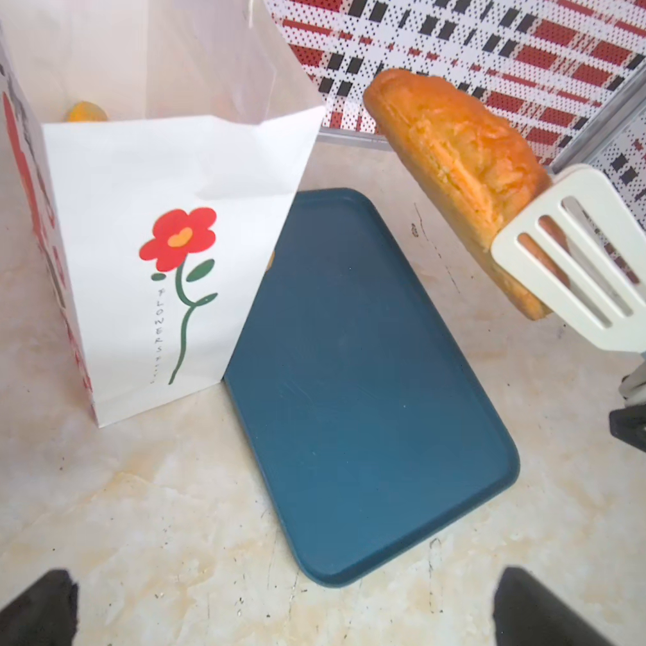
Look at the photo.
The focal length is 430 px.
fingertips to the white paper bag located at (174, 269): left 55 millimetres, up 21 millimetres, forward 158 millimetres
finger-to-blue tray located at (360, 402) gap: 346 millimetres
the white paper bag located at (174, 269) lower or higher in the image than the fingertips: higher
